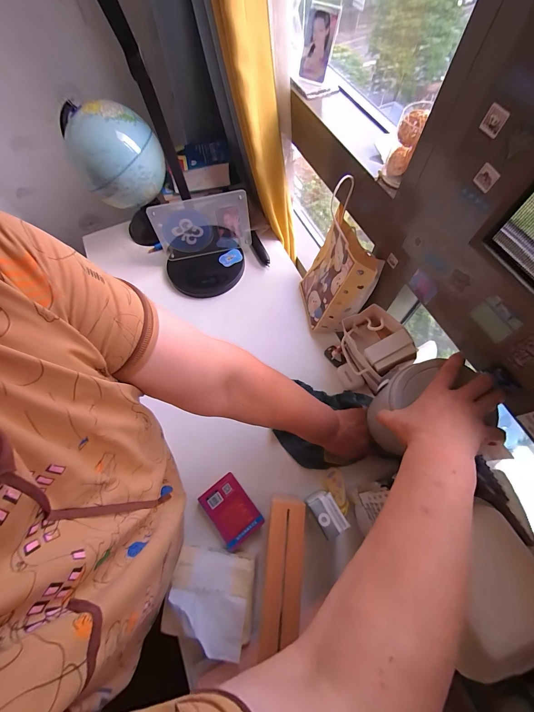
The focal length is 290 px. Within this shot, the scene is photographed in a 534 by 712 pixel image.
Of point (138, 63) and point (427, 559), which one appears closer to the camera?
point (427, 559)

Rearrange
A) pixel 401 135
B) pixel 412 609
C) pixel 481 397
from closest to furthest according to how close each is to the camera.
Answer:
pixel 412 609 < pixel 481 397 < pixel 401 135

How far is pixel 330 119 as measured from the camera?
1.733ft

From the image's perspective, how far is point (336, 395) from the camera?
610 millimetres

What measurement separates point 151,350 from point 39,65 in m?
0.79

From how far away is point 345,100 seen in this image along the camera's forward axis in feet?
1.80

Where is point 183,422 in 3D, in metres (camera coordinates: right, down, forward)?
(-0.187, 0.150, 0.640)

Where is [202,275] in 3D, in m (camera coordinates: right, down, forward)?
(-0.164, -0.205, 0.733)

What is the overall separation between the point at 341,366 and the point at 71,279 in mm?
518

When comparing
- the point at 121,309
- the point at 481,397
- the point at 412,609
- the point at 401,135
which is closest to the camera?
the point at 412,609

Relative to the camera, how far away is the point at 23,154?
71.0cm

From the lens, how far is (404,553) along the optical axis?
0.21 metres

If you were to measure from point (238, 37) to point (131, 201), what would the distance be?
1.202 ft

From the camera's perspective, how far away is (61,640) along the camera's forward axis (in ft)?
0.50

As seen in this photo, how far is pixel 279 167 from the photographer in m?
0.66

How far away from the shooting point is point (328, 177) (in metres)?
0.56

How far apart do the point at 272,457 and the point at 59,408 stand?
1.444ft

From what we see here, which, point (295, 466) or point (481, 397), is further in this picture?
point (295, 466)

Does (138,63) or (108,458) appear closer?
(108,458)

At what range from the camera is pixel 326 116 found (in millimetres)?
535

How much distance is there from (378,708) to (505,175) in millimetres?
415

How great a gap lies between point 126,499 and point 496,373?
0.46m

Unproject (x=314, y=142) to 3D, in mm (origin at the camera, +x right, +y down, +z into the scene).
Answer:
(94, -417, 560)
